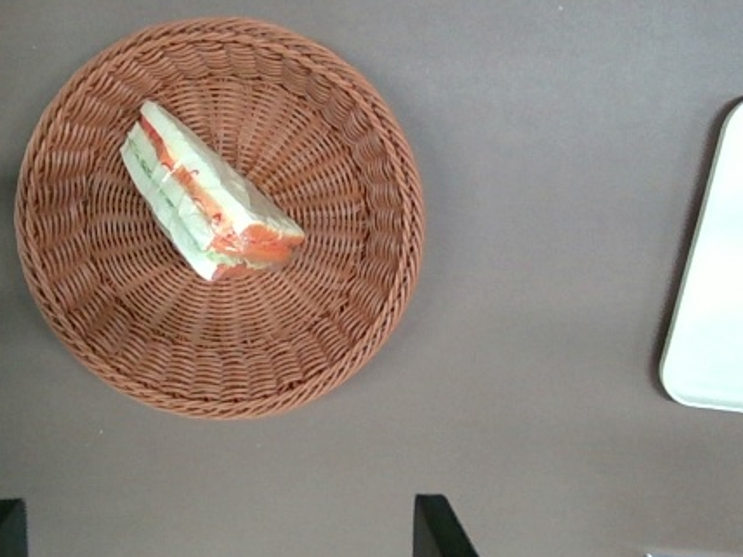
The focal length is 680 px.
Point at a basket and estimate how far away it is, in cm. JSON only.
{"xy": [84, 314], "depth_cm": 50.9}
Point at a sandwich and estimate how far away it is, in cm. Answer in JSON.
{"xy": [207, 191], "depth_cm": 42.2}
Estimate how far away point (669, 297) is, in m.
0.562
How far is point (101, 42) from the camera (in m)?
0.507
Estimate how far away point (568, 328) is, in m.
0.565
